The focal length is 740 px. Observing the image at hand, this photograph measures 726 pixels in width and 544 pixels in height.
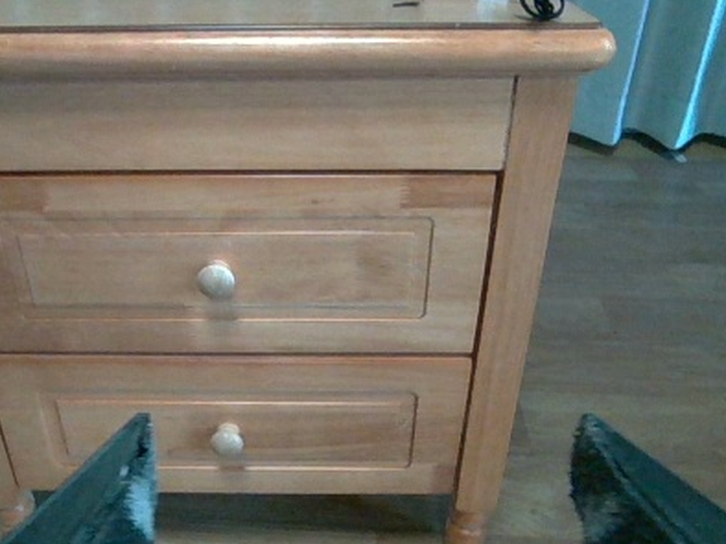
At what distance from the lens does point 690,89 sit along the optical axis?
5.011ft

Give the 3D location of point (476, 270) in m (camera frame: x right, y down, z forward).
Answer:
(0.077, -0.001, 0.514)

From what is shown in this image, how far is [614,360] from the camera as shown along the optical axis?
97.9 cm

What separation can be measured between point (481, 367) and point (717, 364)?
561 millimetres

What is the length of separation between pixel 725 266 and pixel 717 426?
40.1 cm

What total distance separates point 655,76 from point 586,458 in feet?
5.38

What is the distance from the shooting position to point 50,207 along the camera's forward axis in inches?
18.50

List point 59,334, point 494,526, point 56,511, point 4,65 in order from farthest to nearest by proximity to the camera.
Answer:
point 494,526
point 59,334
point 4,65
point 56,511

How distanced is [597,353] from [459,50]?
663 millimetres

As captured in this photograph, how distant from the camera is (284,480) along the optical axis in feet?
2.02

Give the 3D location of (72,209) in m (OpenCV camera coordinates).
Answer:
(-0.193, -0.042, 0.471)

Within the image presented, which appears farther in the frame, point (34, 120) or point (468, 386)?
point (468, 386)

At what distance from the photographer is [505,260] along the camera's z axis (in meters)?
0.51

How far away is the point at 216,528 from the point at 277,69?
47.8 cm

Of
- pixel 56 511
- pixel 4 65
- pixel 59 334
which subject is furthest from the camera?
pixel 59 334

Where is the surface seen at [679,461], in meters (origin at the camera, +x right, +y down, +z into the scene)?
(0.341, 0.206, 0.831)

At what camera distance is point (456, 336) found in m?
0.54

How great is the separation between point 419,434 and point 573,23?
0.33m

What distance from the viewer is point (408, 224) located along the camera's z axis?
1.615ft

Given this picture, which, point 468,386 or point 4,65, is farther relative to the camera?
point 468,386

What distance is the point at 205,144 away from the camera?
45.4 centimetres

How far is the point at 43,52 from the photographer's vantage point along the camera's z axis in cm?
40.7
